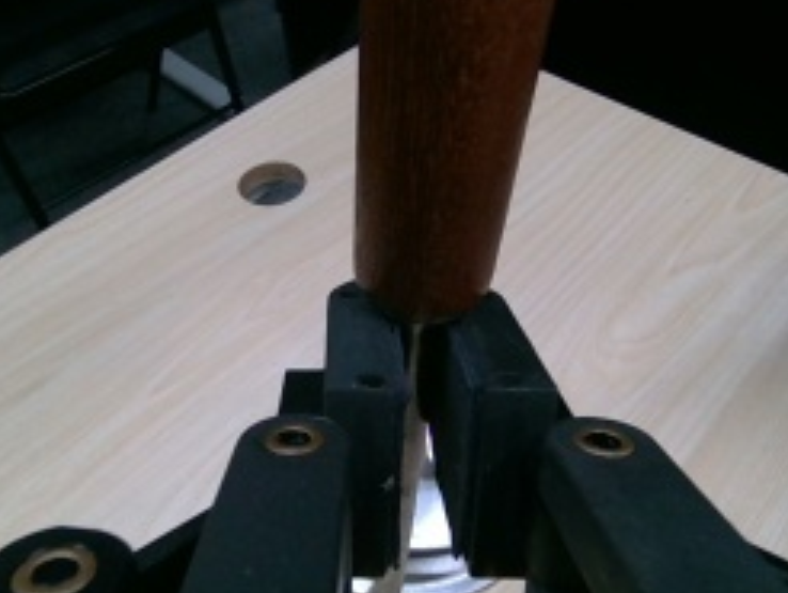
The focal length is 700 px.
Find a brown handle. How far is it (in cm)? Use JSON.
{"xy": [456, 8], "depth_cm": 6.6}
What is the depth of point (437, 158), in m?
0.08
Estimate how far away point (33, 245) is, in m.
0.47
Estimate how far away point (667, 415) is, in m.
0.37
